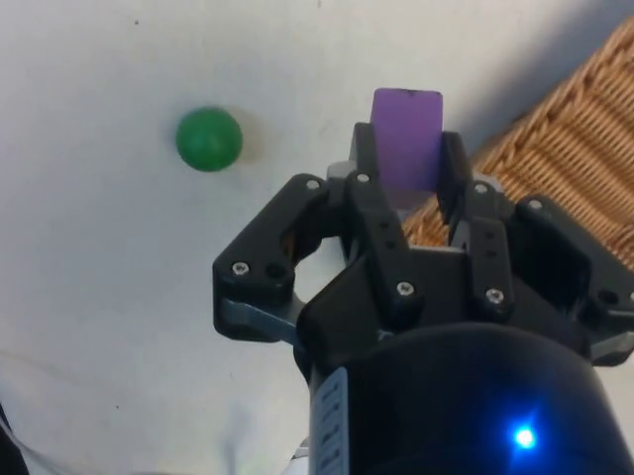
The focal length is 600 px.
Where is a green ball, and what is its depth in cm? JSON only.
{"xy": [210, 134], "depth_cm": 39.2}
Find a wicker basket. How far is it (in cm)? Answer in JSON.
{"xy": [567, 152], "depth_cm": 43.2}
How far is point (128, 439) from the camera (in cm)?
67.4
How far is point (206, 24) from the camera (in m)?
0.381
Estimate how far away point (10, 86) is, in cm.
40.7
